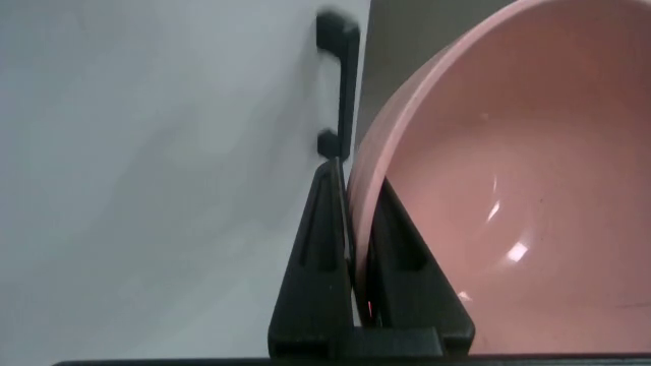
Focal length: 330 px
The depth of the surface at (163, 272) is 19.3 cm.
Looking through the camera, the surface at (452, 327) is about 6.4 cm away.
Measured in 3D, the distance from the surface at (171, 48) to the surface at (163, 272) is 13.0 cm.
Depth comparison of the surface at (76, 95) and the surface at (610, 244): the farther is the surface at (610, 244).
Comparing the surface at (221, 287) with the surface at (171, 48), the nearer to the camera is the surface at (171, 48).
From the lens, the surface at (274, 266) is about 29.3 cm away.
